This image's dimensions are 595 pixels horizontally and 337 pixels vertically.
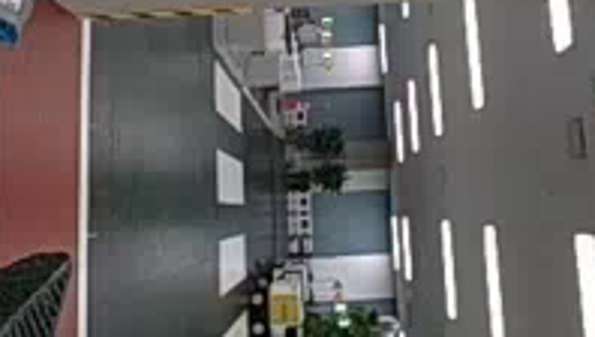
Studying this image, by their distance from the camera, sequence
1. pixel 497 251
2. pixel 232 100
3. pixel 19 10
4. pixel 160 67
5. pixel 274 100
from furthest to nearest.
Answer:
pixel 274 100
pixel 232 100
pixel 497 251
pixel 160 67
pixel 19 10

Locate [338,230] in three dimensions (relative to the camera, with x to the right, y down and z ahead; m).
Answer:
(0.802, 1.169, 12.910)

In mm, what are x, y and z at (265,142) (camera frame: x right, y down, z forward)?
(-546, -473, 11579)

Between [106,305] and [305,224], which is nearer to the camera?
[106,305]

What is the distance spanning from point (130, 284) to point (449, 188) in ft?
17.585

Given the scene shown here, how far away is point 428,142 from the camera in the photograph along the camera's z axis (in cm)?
953.1

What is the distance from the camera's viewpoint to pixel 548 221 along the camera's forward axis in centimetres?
469.1

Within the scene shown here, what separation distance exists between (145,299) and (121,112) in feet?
3.862

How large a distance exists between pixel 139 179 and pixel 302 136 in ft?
29.849

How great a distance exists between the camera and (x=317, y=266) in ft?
42.389

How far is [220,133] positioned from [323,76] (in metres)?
6.104

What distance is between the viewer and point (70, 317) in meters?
2.896

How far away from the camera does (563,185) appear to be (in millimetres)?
4312

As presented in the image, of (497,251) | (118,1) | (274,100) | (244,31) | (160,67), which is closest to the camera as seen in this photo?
(118,1)

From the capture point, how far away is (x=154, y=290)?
169.91 inches

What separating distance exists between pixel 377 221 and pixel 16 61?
10.847 metres

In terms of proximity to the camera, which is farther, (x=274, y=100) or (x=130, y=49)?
(x=274, y=100)

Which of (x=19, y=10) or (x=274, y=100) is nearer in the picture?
(x=19, y=10)

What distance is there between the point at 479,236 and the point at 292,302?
2879mm

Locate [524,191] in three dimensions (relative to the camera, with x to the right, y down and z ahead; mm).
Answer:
(1813, 174, 5188)

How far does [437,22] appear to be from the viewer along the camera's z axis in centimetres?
804.0

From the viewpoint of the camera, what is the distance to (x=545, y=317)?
16.136ft

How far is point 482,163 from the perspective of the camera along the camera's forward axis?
21.614 feet
